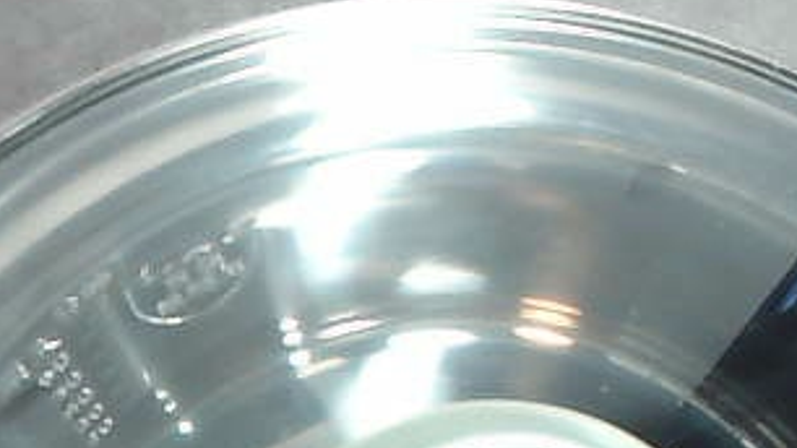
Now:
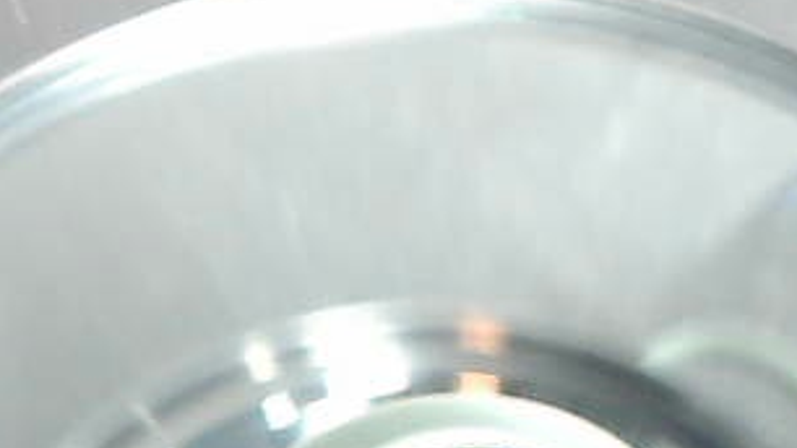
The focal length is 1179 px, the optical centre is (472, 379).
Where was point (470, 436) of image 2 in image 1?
moved
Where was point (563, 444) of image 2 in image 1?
moved
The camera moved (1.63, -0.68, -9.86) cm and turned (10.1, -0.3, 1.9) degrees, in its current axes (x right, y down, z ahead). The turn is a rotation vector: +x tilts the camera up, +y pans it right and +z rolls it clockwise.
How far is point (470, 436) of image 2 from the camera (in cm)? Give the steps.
In image 1: it moved, so can't triangulate
Estimated depth ≈ 11.4 cm
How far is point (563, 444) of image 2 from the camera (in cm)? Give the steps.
In image 1: it moved, so can't triangulate
Estimated depth ≈ 11.4 cm
